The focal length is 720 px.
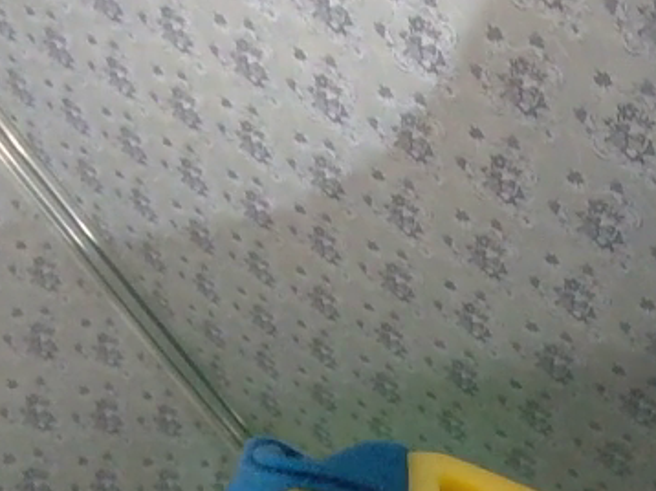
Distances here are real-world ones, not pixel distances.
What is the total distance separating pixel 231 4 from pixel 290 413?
1.871 ft

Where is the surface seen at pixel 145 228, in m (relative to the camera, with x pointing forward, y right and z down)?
(0.916, -0.225, -0.022)

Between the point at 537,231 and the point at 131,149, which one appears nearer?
the point at 537,231

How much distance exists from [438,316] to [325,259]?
136mm

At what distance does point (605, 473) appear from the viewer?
0.724 meters

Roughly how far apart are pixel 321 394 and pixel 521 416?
10.99 inches

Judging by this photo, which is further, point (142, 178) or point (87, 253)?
point (87, 253)

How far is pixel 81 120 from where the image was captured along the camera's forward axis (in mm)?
856

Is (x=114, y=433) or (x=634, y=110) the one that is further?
(x=114, y=433)

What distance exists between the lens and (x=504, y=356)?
2.314 feet

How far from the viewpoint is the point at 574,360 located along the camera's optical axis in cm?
65.8

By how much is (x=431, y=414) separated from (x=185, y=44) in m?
0.483

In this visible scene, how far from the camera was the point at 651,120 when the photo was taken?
0.487 metres

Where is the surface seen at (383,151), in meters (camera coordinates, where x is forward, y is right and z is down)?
(0.640, 0.051, -0.085)

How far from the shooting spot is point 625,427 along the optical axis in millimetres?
671

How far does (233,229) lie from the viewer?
0.823m

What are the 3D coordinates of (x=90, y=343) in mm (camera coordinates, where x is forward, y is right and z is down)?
(972, -309, 128)

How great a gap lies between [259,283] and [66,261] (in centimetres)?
29.0

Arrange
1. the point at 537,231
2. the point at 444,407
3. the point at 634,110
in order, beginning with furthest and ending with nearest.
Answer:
the point at 444,407
the point at 537,231
the point at 634,110

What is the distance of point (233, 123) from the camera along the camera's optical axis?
72.4cm

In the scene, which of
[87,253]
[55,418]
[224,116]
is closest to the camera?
[224,116]

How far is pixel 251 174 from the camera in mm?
754

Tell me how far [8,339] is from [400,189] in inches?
21.50
